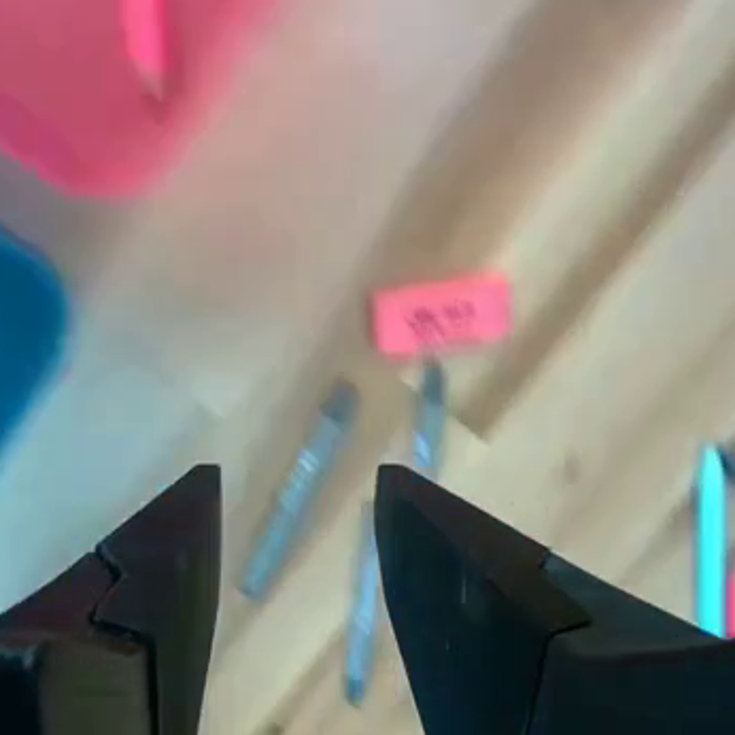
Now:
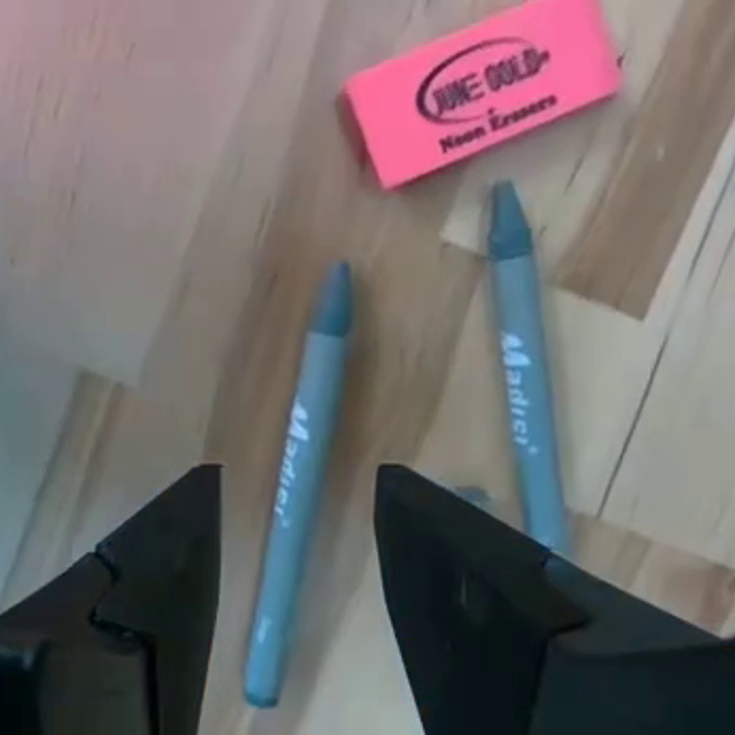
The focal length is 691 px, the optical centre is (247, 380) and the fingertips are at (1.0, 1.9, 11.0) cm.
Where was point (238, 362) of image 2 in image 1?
[281, 421]
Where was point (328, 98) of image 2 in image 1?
[363, 296]
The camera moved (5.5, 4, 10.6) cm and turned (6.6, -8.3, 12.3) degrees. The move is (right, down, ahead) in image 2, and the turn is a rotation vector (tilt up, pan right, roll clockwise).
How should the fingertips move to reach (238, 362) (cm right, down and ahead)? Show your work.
In image 1: (281, 421)
Lens distortion: small
Without the rotation = (281, 421) rotated by (-6.6, 8.3, -12.3) degrees = (400, 483)
Parallax in x = 400 - 238 = 162 px
Pixels from centre = 400 - 247 = 153 px
Depth = (focal length · move right - pixels from centre · move ahead) / parallax = (691 · 5.5 - 153 · 10.6) / 162 = (3800.5 - 1621.8) / 162 = 2178.7 / 162 = 13.4 cm
Right of the camera = (x - centre x) · depth / focal length = (238 - 247) · 13.4 / 691 = -0.2 cm
Down from the camera = (y - centre y) · depth / focal length = (362 - 380) · 13.4 / 691 = -0.3 cm
From the fingertips = (right, down, depth) - fingertips = (-0.2, -0.3, 13.4) - (1.0, 1.9, 11.0) = (-1.2, -2.2, 2.4) cm
Between the fingers? no
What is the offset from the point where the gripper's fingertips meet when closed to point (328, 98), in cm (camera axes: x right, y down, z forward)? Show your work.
In image 1: (363, 296)
Lens distortion: small
Without the rotation = (363, 296) rotated by (-6.6, 8.3, -12.3) degrees = (454, 340)
Parallax in y = 340 - 98 = 242 px
Pixels from centre = 340 - 380 = -40 px
Depth = (focal length · move down - pixels from centre · move ahead) / parallax = (691 · 4 - (-40) · 10.6) / 242 = (2764 - (-424)) / 242 = 3188 / 242 = 13.2 cm
Right of the camera = (x - centre x) · depth / focal length = (328 - 247) · 13.2 / 691 = 1.5 cm
Down from the camera = (y - centre y) · depth / focal length = (98 - 380) · 13.2 / 691 = -5.4 cm
From the fingertips = (right, down, depth) - fingertips = (1.5, -5.4, 13.2) - (1.0, 1.9, 11.0) = (0.5, -7.3, 2.2) cm
Between the fingers? no
